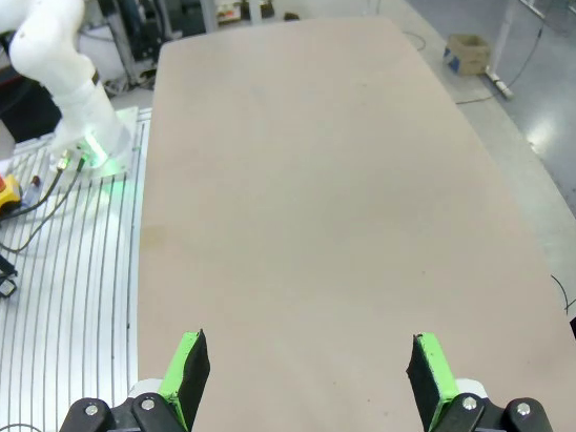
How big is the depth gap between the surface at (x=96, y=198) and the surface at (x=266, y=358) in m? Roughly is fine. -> 0.35 metres
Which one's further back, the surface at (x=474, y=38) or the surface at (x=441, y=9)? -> the surface at (x=441, y=9)
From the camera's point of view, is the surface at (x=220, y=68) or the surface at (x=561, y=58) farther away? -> the surface at (x=561, y=58)
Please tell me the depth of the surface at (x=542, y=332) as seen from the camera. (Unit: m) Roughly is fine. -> 0.42 metres
